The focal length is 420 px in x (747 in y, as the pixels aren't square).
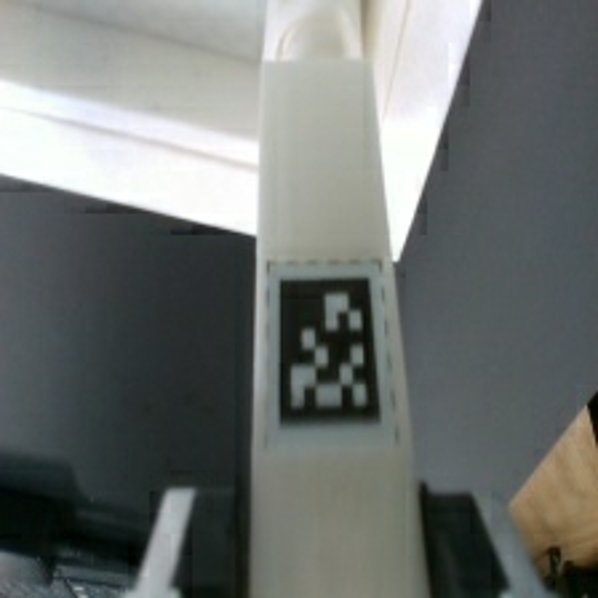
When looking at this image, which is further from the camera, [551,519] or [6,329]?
[551,519]

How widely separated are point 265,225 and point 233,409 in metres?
0.233

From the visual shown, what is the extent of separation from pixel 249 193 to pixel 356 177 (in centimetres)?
8.4

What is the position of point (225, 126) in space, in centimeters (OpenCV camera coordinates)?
(-2.9, -3.5, 15.7)

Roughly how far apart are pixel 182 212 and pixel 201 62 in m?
0.035

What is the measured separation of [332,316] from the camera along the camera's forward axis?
0.081 m

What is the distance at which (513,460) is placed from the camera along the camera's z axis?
328 millimetres

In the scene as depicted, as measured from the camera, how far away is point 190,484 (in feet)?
1.229

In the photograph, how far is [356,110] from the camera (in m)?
0.096

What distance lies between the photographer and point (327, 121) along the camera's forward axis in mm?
96

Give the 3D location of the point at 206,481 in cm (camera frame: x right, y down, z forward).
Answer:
(-8.4, 9.2, 36.9)

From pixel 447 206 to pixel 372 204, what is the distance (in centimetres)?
13.2

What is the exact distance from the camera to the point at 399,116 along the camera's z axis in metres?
0.148

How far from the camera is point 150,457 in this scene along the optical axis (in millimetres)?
352

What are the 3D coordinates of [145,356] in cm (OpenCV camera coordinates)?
(-10.5, 2.3, 28.1)

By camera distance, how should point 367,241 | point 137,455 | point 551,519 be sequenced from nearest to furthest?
point 367,241 → point 137,455 → point 551,519

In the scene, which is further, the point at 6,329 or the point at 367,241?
the point at 6,329

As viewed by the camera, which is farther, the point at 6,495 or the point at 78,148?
the point at 6,495

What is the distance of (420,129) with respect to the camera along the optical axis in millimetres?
150

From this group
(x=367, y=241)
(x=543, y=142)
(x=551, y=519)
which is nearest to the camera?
(x=367, y=241)

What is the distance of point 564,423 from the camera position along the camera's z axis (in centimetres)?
29.9

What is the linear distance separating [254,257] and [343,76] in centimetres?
14.3
